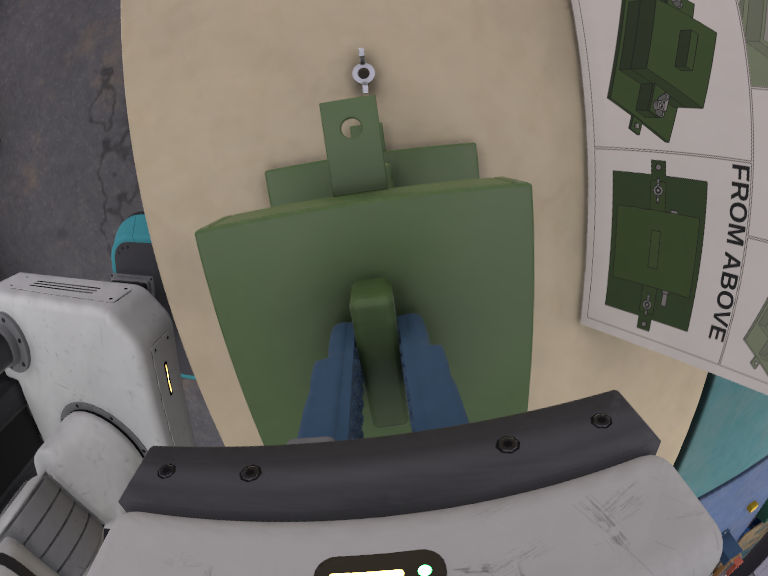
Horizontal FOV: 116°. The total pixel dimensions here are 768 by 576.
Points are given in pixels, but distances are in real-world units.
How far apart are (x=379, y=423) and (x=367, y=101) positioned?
0.14m

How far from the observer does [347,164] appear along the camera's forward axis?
16.8cm

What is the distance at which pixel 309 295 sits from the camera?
0.512 feet

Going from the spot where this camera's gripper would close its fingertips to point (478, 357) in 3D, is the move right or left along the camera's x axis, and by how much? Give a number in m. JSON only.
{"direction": "right", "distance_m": 0.045}

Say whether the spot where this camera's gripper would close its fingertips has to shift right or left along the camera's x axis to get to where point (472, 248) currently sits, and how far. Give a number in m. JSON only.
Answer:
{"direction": "right", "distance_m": 0.038}

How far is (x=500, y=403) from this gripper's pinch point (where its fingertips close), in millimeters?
73

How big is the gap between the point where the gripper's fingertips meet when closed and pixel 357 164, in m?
0.08

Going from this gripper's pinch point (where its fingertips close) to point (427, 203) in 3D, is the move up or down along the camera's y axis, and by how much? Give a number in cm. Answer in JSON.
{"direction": "up", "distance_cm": 5.5}

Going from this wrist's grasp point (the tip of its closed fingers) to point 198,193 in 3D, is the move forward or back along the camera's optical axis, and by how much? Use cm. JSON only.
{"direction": "forward", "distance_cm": 11.2}

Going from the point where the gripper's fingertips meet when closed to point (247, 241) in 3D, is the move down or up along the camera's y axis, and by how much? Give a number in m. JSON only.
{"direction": "up", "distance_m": 0.041}

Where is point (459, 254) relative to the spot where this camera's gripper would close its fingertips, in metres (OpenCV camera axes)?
(0.033, -0.035, -0.010)

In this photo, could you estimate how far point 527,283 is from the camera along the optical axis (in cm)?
15.8

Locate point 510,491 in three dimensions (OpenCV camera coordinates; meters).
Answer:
(0.022, 0.035, 0.056)

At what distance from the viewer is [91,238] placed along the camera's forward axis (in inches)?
39.29

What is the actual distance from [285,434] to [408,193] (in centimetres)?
13.3

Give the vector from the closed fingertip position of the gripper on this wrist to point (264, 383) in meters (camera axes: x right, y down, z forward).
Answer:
(-0.055, 0.024, 0.008)

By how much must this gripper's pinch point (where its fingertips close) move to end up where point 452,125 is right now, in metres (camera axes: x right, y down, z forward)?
(0.053, -0.144, 0.104)

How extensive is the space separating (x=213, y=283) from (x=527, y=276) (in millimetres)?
136

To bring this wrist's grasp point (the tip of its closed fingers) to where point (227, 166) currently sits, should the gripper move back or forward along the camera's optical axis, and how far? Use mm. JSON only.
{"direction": "forward", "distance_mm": 107}

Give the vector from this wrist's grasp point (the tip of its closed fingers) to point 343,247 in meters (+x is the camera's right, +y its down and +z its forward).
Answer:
(-0.014, -0.038, -0.013)
